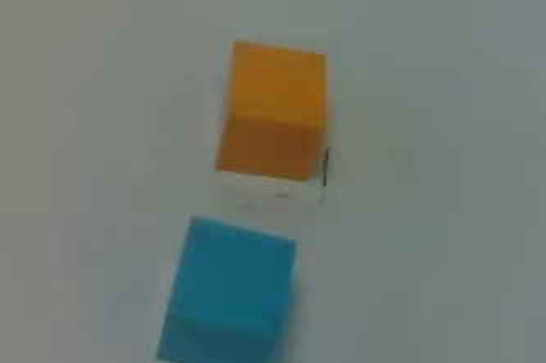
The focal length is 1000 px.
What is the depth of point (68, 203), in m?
0.404
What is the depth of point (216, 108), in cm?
45.5
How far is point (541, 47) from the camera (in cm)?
54.5
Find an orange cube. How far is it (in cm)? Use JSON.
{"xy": [274, 104], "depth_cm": 40.7}
